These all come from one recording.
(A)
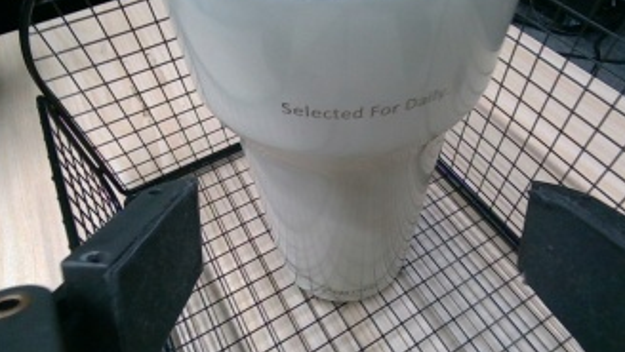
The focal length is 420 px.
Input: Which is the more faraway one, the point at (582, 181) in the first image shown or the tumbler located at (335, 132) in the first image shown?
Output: The point at (582, 181) in the first image shown.
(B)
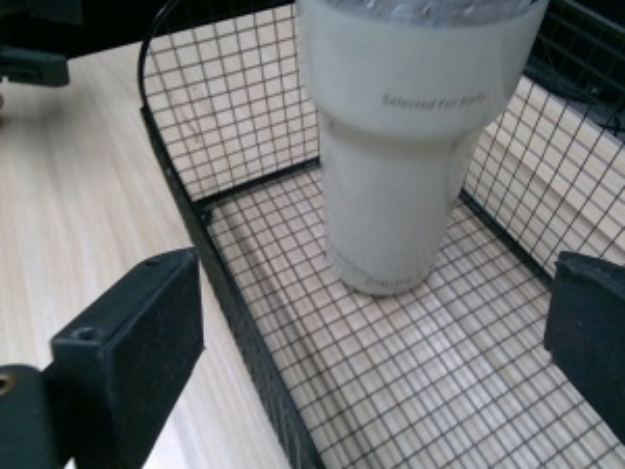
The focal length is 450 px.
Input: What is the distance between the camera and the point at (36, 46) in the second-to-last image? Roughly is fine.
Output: About 41 centimetres.
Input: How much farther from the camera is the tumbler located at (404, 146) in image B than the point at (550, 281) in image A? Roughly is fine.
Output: 10 centimetres.
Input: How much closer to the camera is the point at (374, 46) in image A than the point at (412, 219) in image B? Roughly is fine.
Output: 15 centimetres.
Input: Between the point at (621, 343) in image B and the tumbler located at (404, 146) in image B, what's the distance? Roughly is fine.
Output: About 13 centimetres.
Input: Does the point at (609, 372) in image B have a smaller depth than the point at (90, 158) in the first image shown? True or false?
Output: True.
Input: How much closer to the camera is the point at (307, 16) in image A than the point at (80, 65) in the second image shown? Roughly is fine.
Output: 41 centimetres.
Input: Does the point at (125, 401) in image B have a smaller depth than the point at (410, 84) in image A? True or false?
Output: True.
